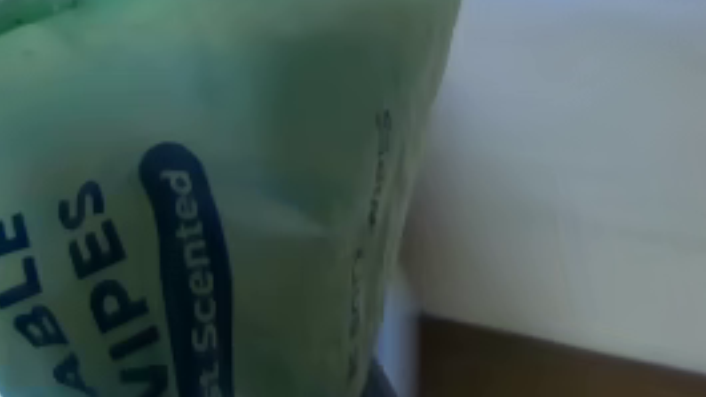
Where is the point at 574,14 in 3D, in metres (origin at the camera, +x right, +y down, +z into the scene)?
(0.043, -0.036, 0.177)

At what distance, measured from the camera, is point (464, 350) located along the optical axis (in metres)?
0.268

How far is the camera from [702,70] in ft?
0.605

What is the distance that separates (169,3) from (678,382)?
24.4cm

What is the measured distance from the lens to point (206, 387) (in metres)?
0.070

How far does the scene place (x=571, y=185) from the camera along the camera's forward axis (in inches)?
8.52

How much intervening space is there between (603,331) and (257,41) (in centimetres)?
21.7

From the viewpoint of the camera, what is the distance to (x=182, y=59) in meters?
0.072

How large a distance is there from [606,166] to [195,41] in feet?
0.507

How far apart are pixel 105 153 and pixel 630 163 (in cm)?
16.2

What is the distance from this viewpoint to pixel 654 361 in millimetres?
279

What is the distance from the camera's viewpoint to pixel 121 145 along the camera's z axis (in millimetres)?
69

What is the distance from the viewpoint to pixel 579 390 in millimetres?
269

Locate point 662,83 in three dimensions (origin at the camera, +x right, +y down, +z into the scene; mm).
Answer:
(62, -24, 188)

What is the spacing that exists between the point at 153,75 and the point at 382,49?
0.022 metres

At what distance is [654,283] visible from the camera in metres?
0.246

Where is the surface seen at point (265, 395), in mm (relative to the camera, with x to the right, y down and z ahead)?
(-7, 16, 73)
